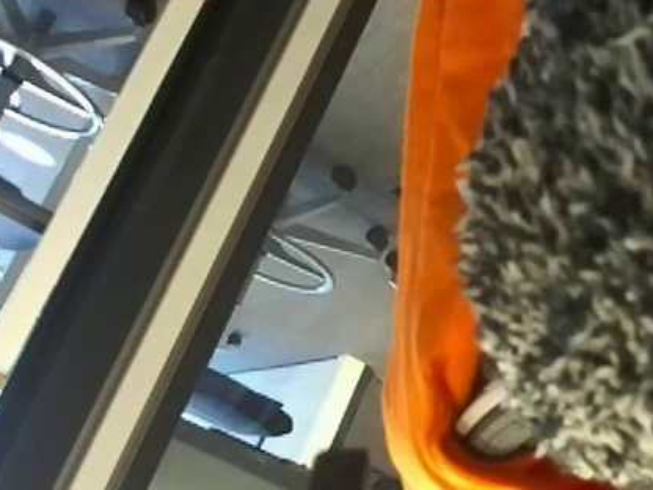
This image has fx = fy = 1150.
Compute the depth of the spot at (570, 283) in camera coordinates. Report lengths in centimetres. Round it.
16 centimetres
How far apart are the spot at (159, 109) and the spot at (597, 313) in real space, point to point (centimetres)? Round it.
68 centimetres
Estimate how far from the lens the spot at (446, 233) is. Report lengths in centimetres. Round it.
30 centimetres
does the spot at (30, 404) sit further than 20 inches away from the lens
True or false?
true
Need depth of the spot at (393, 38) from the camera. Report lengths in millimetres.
2582 millimetres
